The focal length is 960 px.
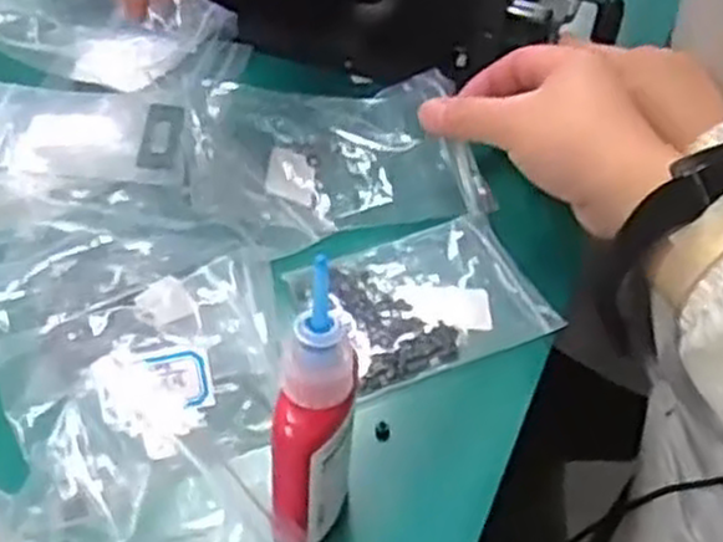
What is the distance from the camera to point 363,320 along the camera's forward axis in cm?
50.9

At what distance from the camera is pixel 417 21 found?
680 mm

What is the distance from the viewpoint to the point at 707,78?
0.590 m

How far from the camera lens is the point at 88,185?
21.41 inches

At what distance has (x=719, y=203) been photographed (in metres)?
0.443

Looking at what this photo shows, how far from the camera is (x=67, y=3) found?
0.661m

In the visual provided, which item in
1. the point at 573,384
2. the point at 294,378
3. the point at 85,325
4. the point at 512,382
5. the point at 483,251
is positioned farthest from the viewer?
the point at 573,384

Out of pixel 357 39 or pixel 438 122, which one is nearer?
pixel 438 122

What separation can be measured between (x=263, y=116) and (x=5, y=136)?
0.154 metres

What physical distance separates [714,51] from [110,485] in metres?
0.438

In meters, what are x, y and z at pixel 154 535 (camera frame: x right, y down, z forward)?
(-0.087, 0.111, 0.401)

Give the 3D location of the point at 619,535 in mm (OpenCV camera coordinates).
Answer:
(186, 191, 705)

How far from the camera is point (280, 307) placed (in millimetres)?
518

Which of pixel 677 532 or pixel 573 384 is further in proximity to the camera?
pixel 573 384

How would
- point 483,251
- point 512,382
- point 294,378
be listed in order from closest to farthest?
1. point 294,378
2. point 512,382
3. point 483,251

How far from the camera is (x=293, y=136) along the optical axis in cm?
59.0

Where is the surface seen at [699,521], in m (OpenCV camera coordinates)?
(0.227, 0.169, 0.657)

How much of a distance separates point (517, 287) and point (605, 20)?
224 mm

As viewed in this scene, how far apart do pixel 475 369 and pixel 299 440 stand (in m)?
0.158

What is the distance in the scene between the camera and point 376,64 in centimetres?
67.1

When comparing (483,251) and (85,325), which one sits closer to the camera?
(85,325)

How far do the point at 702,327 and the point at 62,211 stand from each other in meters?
0.333

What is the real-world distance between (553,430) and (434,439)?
623 millimetres
